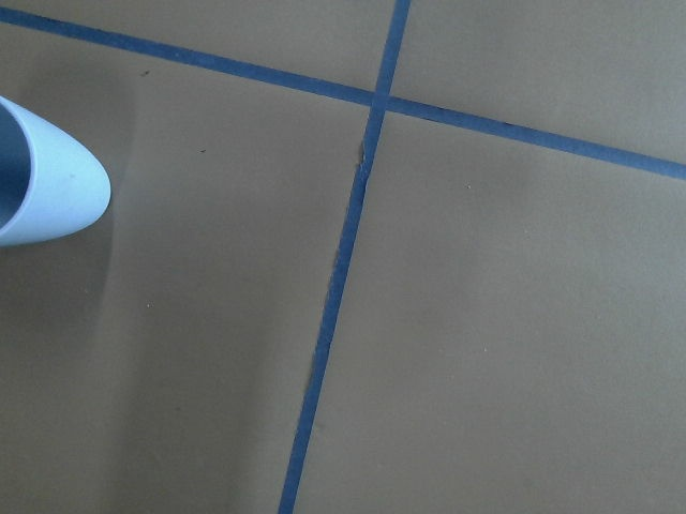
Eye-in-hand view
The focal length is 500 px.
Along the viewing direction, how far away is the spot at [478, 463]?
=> The spot at [478, 463] sits about 343 mm away.
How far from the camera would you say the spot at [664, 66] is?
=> Roughly 338 mm.
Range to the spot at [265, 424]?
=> Estimated at 341 mm.
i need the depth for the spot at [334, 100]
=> Roughly 336 mm from the viewpoint.
